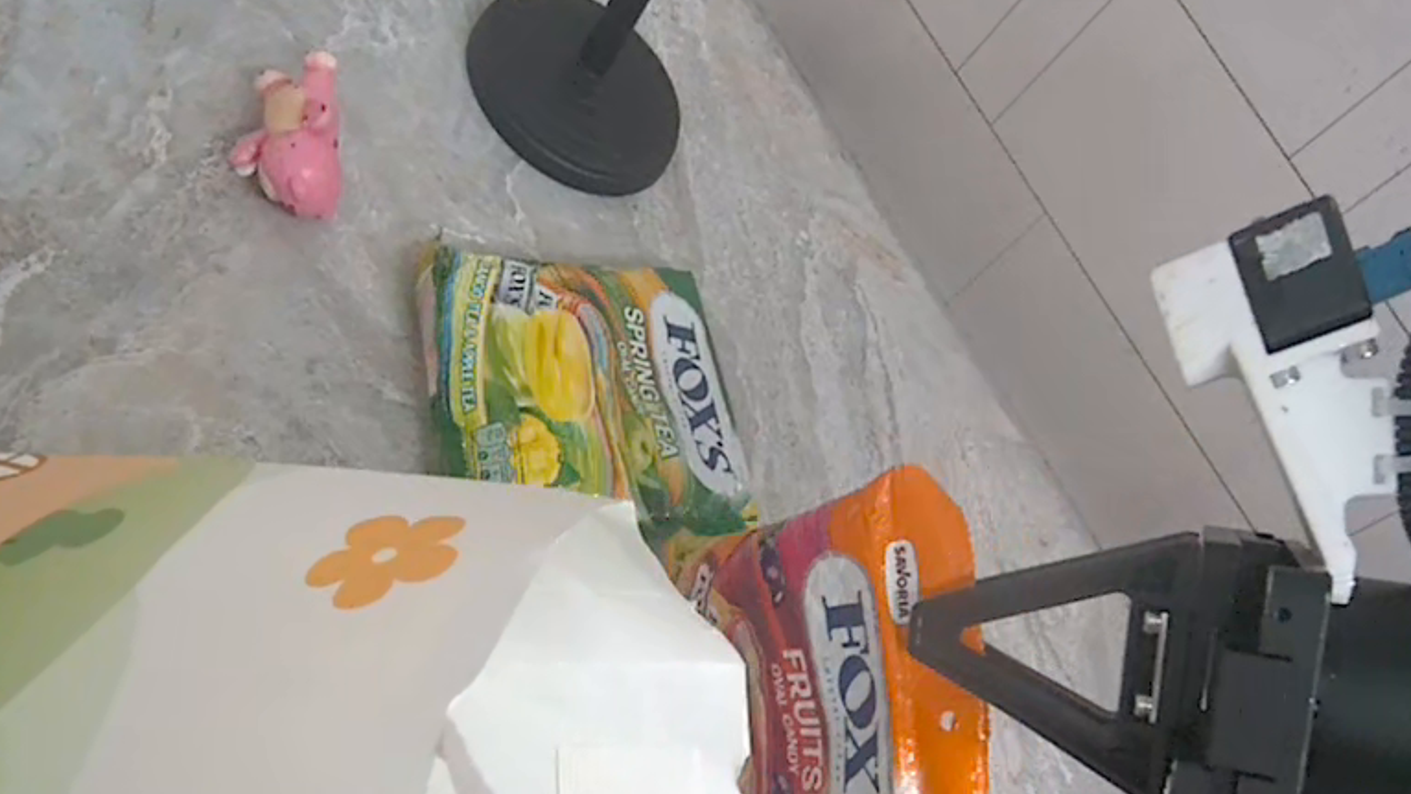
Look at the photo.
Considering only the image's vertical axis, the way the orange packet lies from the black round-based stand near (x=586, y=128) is down.
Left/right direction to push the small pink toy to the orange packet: right.
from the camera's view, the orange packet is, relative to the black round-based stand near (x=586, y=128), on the right.
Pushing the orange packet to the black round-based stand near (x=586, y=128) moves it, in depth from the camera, farther
